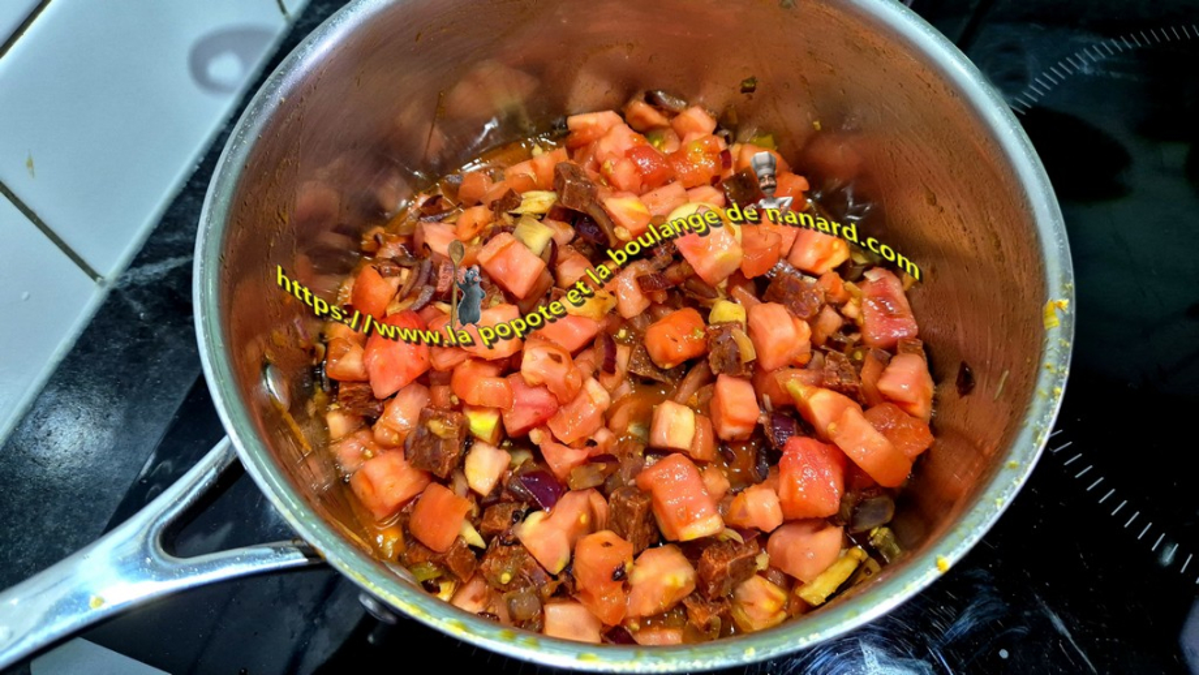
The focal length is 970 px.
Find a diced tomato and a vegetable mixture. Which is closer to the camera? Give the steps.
Diced tomato: pixel (602, 575), depth ≈ 21.0 cm
Vegetable mixture: pixel (626, 390), depth ≈ 24.6 cm
Depths: 21.0 < 24.6
Closer to the camera: diced tomato
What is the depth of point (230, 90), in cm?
29.9
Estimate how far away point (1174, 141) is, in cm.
26.2
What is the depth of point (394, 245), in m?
0.269
